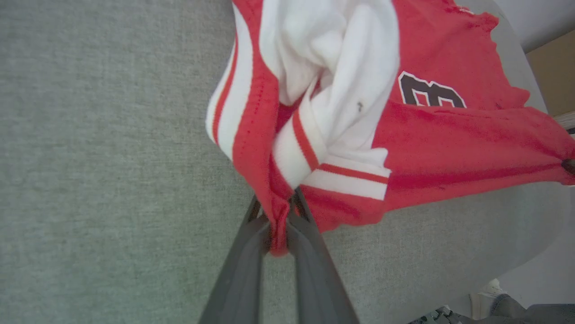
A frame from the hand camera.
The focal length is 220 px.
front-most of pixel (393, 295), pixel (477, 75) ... Pixel (393, 295).
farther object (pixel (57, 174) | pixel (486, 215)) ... Pixel (486, 215).
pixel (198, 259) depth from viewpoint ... 0.107 m.
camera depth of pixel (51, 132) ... 0.090 m.
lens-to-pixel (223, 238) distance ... 0.112 m.
